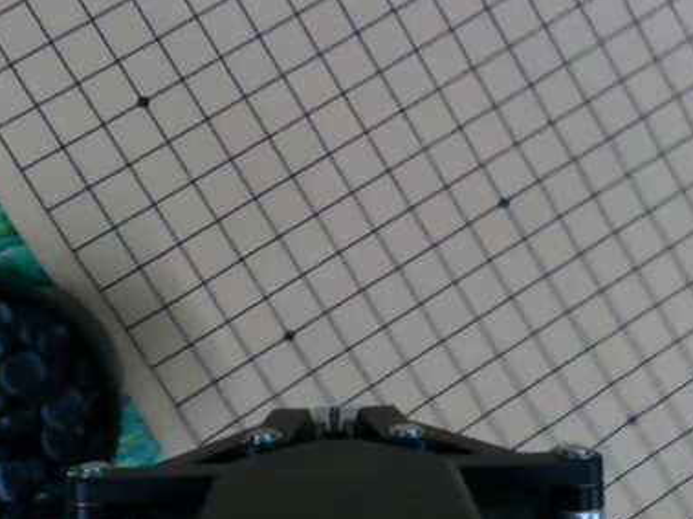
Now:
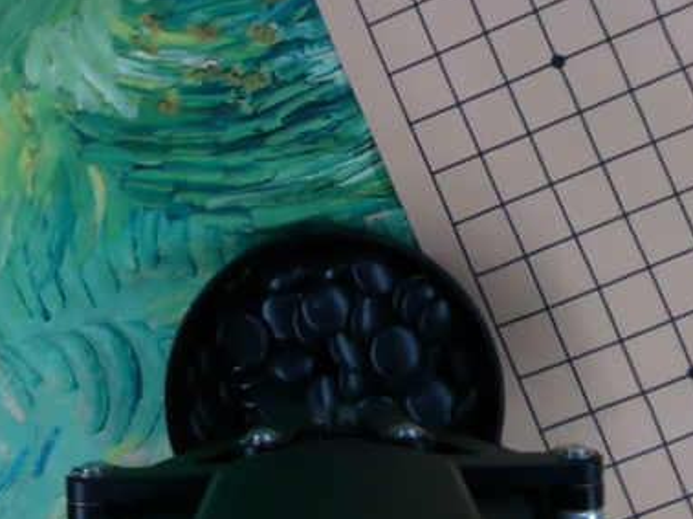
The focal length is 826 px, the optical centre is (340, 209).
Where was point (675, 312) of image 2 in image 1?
[267, 291]
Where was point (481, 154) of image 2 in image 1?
[89, 188]
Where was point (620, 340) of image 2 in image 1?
[227, 321]
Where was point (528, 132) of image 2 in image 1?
[128, 164]
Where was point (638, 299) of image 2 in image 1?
[237, 287]
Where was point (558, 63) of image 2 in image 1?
[143, 103]
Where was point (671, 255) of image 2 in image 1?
[258, 247]
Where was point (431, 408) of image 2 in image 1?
[70, 409]
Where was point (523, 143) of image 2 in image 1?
[124, 174]
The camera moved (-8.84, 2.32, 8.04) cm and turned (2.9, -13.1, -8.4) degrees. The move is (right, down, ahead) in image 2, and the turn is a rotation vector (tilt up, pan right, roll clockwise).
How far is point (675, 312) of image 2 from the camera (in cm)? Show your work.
In image 1: (267, 291)
Lens distortion: small
Corrected for the turn = (267, 291) rotated by (-2.9, 13.1, 8.4) degrees = (442, 336)
Disparity in x = 442 − 675 = -233 px
Pixels from centre = 442 − 340 = 102 px
Depth = (focal length × move right − pixels from centre × move ahead) / disparity = (826 × (-8.84) − 102 × 8.04) / (-233) = (-7301.84 − 820.08) / (-233) = -8121.92 / (-233) = 34.9 cm
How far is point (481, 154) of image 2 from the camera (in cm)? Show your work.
In image 1: (89, 188)
Lens distortion: small
Corrected for the turn = (89, 188) rotated by (-2.9, 13.1, 8.4) degrees = (287, 208)
Disparity in x = 287 − 481 = -194 px
Pixels from centre = 287 − 340 = -53 px
Depth = (focal length × move right − pixels from centre × move ahead) / disparity = (826 × (-8.84) − (-53) × 8.04) / (-194) = (-7301.84 − (-426.12)) / (-194) = -6875.72 / (-194) = 35.4 cm
